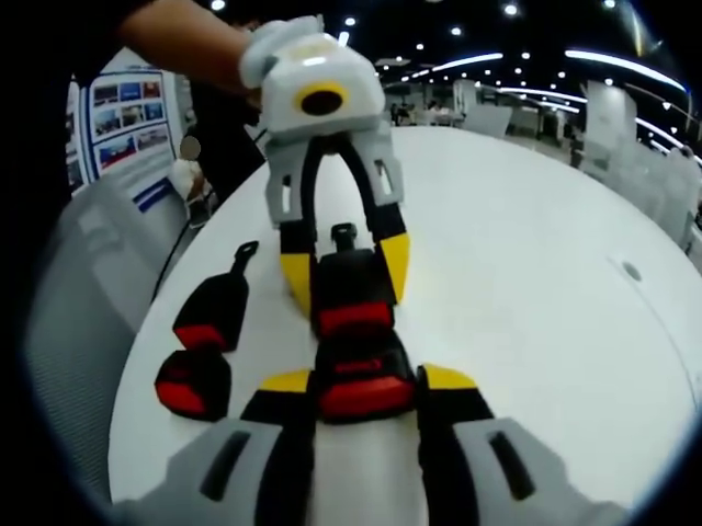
nearer the camera? pixel <510, 254> or pixel <318, 143>
Tell me briefly.
pixel <318, 143>

i need the depth for pixel <427, 160>
(Unit: cm) Tell me briefly.
It's 50.7 cm away.

Is pixel <227, 359> or pixel <259, 173> the nearer one? Tell me briefly.
Pixel <227, 359> is nearer.

